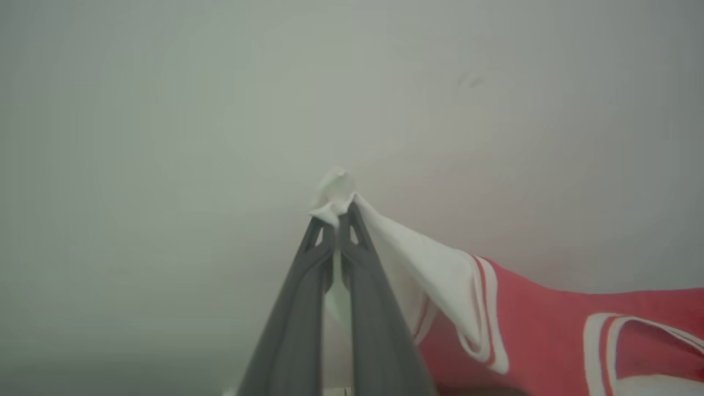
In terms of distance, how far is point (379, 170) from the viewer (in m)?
0.267

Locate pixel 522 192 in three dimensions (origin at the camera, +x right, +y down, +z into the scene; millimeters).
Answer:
(183, 3, 285)

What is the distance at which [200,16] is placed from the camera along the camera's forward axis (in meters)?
0.208

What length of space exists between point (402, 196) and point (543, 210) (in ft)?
0.532

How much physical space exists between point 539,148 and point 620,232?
0.175 m

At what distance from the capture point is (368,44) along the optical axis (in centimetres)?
22.3

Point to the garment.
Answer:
(550, 336)

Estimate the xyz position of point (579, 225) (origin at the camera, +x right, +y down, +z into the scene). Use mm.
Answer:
(268, 42, 307)

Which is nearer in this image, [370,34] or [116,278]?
[370,34]

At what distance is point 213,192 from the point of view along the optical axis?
267mm

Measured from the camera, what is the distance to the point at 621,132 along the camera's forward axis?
0.265m

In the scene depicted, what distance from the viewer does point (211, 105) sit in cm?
23.5

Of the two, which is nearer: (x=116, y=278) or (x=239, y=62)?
(x=239, y=62)

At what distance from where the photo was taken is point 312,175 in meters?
0.266

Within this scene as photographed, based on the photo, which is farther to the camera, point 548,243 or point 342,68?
point 548,243

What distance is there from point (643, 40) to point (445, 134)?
20.2 centimetres

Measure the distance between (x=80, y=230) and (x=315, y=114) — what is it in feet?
0.921

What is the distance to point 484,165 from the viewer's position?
10.67 inches
